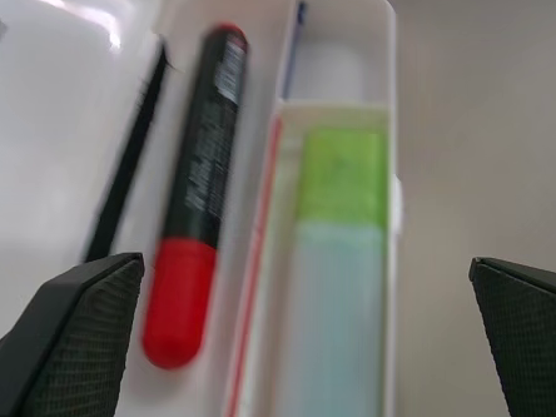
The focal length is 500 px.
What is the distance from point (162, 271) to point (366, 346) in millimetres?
59

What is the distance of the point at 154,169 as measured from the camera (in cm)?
16.4

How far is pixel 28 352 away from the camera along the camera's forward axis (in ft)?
0.200

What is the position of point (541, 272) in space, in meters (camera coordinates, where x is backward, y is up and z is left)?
(-0.084, -0.011, -0.045)

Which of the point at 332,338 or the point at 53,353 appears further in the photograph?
the point at 332,338

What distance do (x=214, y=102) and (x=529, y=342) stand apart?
0.120m

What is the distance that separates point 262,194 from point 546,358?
0.096 meters

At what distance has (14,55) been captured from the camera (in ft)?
0.452

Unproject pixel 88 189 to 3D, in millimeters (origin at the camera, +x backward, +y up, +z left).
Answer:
(-144, 5, 55)

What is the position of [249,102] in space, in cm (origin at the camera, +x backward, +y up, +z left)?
(-18.2, 3.9, 1.0)

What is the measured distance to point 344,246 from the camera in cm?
14.1

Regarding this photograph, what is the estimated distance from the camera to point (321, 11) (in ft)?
0.650

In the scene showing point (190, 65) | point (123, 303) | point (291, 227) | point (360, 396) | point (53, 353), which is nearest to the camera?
point (53, 353)

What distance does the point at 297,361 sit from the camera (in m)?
0.123

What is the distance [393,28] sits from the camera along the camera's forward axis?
0.631 ft

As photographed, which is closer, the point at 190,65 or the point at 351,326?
the point at 351,326

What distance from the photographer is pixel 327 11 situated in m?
0.198

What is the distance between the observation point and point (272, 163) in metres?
0.159

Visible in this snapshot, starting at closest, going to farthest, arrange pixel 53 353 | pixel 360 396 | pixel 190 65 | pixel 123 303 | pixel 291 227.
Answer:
pixel 53 353 < pixel 123 303 < pixel 360 396 < pixel 291 227 < pixel 190 65

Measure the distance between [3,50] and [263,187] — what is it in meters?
0.082

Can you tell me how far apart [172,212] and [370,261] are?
0.059 metres

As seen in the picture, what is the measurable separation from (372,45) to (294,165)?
6.5cm

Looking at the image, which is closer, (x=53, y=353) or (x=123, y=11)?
(x=53, y=353)
